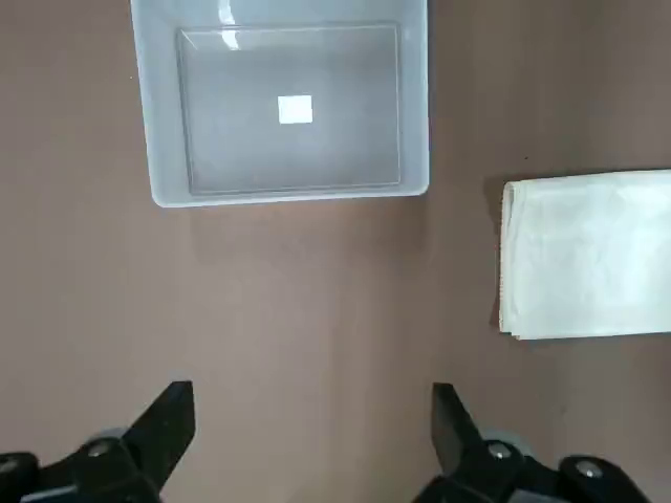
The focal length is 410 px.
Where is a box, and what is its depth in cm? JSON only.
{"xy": [284, 188], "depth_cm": 57.2}
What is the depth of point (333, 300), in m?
0.595
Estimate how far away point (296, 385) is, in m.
0.612
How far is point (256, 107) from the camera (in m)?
0.554
